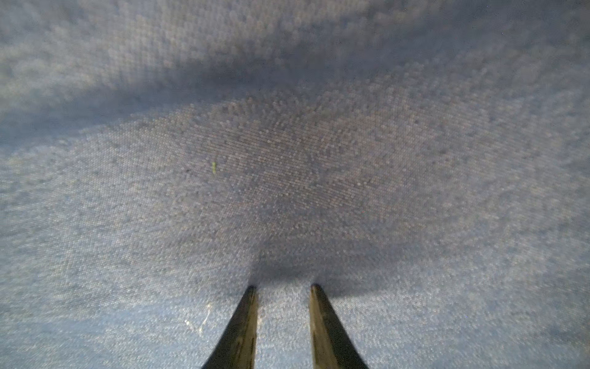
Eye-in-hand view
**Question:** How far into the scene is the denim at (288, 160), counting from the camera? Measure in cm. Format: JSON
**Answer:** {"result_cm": 7}

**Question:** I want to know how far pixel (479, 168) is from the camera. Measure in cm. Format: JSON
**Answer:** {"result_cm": 7}

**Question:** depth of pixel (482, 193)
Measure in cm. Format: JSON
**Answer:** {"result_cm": 8}

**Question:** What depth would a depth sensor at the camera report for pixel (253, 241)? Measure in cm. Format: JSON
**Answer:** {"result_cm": 8}

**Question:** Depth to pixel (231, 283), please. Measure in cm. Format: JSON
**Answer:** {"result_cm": 9}

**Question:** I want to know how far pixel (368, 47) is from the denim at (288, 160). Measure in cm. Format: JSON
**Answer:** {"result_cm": 4}

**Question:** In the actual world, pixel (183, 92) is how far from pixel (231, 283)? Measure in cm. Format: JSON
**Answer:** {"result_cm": 7}

